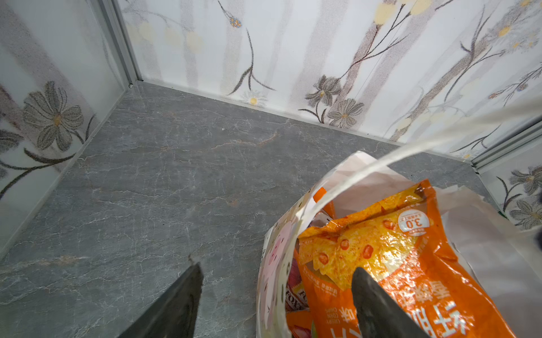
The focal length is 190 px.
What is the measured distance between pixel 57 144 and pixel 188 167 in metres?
0.222

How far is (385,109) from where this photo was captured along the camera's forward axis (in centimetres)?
58.1

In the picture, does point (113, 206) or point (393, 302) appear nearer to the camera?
point (393, 302)

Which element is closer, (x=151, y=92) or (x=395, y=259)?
(x=395, y=259)

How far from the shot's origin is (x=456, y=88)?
531 millimetres

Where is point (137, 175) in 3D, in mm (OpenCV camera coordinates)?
(-259, 15, 348)

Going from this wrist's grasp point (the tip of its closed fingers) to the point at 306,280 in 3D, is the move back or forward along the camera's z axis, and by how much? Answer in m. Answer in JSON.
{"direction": "forward", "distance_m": 0.079}

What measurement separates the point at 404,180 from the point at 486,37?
55.8 centimetres

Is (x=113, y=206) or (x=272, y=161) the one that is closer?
(x=113, y=206)

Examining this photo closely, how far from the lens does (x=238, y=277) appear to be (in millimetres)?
307

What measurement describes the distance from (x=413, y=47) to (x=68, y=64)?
71.4 centimetres

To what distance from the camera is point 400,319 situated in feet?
0.207

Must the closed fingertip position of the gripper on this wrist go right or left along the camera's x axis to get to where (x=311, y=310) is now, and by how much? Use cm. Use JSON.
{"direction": "right", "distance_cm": 3.1}

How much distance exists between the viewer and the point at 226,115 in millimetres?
487

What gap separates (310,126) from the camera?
0.559 meters

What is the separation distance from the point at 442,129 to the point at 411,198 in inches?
26.91

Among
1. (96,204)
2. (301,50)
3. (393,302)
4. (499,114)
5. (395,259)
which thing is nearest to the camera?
(393,302)

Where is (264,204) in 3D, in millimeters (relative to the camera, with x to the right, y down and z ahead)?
(-27, 71, 387)

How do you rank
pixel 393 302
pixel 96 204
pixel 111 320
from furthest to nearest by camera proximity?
pixel 96 204 > pixel 111 320 > pixel 393 302

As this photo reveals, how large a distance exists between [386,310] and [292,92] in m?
0.533

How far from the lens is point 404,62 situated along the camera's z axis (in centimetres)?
47.9

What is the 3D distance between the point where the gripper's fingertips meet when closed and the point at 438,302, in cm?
11.8

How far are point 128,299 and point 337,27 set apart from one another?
0.594 metres

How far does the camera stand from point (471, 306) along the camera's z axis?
0.120 meters

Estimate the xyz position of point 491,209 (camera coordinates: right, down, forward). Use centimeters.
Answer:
(18.9, 3.6, 16.7)

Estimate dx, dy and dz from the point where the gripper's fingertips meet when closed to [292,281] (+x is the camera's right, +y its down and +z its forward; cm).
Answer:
(1.6, 6.1, 10.4)

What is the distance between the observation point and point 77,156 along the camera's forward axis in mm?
354
